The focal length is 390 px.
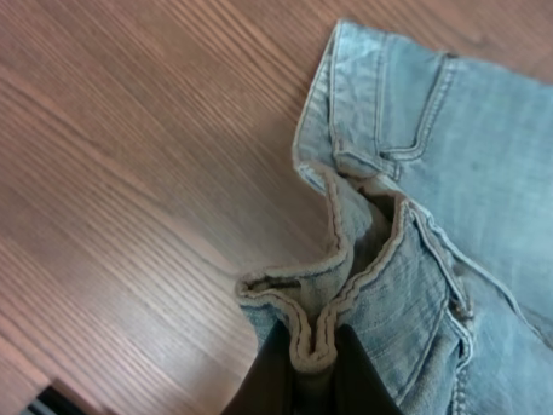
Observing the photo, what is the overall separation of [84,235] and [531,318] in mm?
398

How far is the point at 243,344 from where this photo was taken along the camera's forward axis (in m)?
0.361

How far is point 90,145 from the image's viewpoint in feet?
1.148

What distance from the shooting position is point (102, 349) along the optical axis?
377 millimetres

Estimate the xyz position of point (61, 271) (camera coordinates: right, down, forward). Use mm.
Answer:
(-189, 57, 370)

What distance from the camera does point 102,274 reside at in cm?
36.6

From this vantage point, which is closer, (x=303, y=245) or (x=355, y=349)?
(x=355, y=349)

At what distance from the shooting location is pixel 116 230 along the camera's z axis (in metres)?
0.358

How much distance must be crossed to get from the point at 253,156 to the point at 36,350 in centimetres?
26.9

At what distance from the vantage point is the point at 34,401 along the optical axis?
38.9 cm

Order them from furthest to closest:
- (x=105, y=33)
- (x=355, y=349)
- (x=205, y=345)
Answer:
(x=205, y=345), (x=105, y=33), (x=355, y=349)

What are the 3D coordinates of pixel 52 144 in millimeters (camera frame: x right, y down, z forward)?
(-188, -54, 353)

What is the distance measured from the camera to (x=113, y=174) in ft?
1.152

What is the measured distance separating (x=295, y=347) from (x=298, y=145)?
255 millimetres

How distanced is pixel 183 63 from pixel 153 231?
14.4cm

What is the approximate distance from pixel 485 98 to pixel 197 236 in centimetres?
26.8

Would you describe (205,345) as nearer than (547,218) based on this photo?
No

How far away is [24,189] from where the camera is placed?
363mm

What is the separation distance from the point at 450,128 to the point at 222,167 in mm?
193

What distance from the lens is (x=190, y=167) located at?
0.343 meters

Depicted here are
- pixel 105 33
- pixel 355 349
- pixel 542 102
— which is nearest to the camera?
pixel 355 349

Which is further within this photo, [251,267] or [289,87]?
[251,267]

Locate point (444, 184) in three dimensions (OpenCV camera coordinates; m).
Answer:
(0.140, -0.019, 0.313)
